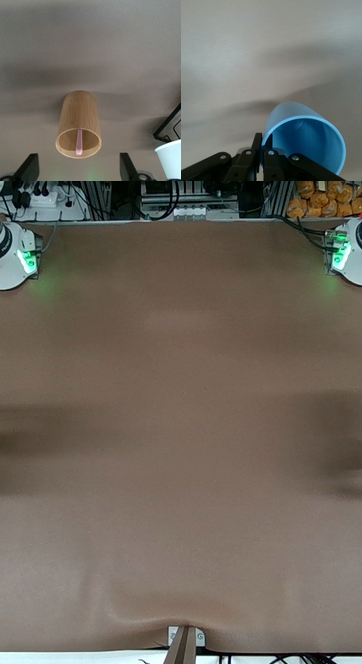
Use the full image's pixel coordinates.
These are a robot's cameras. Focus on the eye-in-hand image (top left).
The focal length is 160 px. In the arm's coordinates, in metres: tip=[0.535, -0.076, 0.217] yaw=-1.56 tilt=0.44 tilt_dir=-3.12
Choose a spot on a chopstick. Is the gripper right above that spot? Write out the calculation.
Chopstick: at (79, 143)
Going straight down, the gripper lands at: (83, 71)
Gap right in the picture ~ -0.007 m
Gap up in the picture ~ -0.086 m
Picture right, in the arm's axes = (cos(yaw), sin(yaw)) = (cos(-1.56), sin(-1.56)) = (0.011, -1.000)
Picture up, in the arm's axes = (-sin(yaw), cos(yaw)) = (1.000, 0.011)
Move = gap right * picture right + gap up * picture up = -0.007 * (0.011, -1.000) + (-0.086) * (1.000, 0.011) = (-0.086, 0.006) m
Target = tip + move = (0.535, -0.076) + (-0.086, 0.006) = (0.449, -0.070) m
Length of the move = sqrt((-0.086)**2 + 0.006**2) = 0.086 m
Lined up (within 0.02 m)? 0.086 >= 0.02, so no
